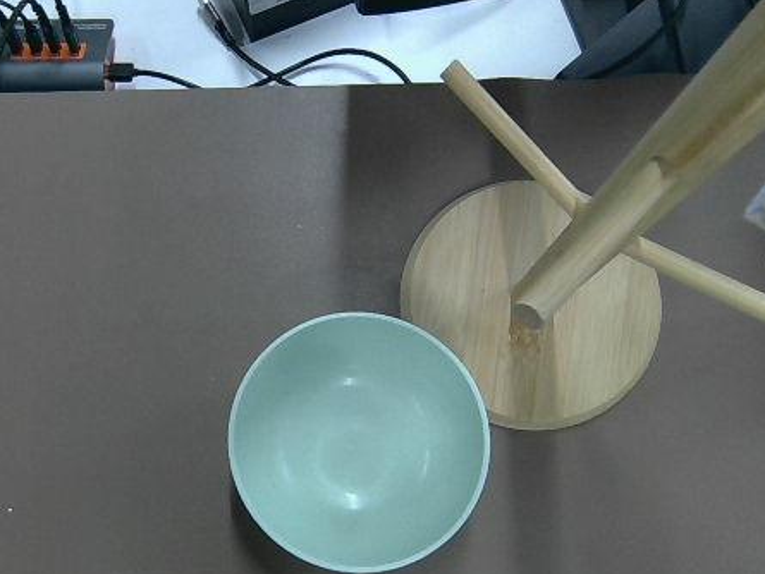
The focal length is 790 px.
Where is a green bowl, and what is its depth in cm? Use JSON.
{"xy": [356, 418], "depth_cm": 45.8}
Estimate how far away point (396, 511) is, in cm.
43.9
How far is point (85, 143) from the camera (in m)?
0.515
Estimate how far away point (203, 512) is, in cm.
46.4
